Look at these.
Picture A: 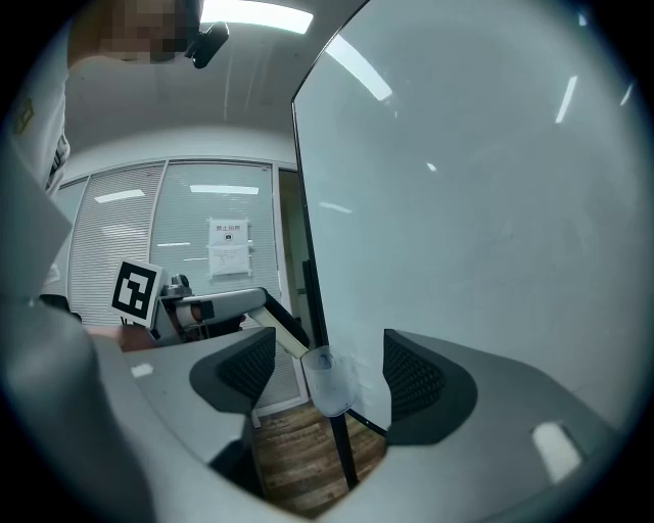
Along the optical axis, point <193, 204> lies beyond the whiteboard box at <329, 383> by 837 mm.
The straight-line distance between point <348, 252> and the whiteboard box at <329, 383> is 193 mm.
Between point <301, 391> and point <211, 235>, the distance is 1552 mm.
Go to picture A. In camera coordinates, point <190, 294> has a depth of 171 mm.
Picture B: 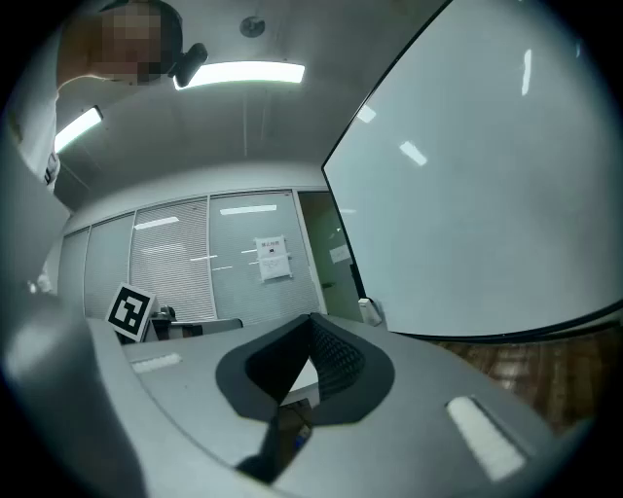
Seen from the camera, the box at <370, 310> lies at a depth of 520 mm.
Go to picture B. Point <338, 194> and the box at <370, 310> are 547 mm apart.
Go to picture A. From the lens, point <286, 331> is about 189 mm away.
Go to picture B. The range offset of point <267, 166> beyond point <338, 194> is 1243 mm.
